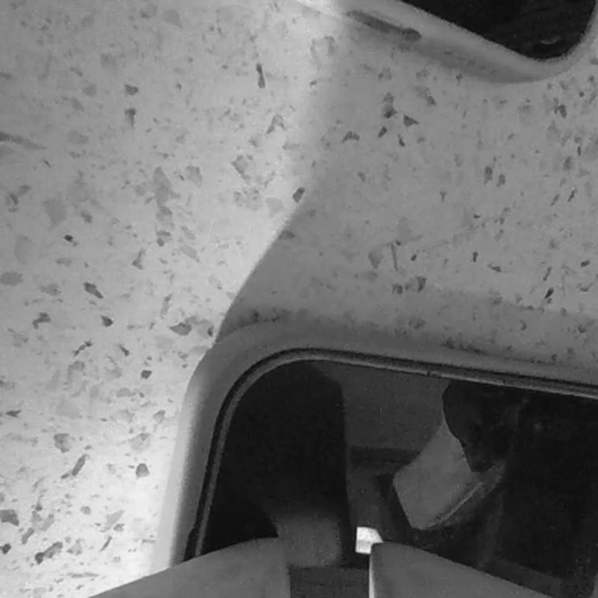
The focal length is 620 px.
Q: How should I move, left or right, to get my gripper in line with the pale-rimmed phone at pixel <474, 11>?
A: I'm going with right.
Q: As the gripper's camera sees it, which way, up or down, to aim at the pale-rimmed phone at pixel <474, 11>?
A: Move up in the image.
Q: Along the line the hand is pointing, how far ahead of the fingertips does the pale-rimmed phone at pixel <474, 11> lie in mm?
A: The pale-rimmed phone at pixel <474, 11>: 35 mm.
